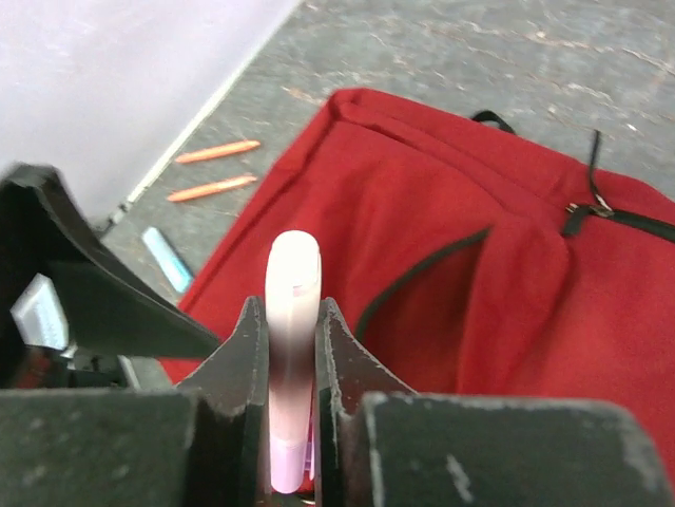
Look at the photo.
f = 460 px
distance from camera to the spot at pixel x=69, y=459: 1.2 inches.
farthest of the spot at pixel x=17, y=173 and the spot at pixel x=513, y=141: The spot at pixel x=513, y=141.
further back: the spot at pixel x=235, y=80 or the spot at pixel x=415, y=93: The spot at pixel x=235, y=80.
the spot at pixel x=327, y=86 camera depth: 20.7 inches.
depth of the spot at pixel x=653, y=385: 9.8 inches.
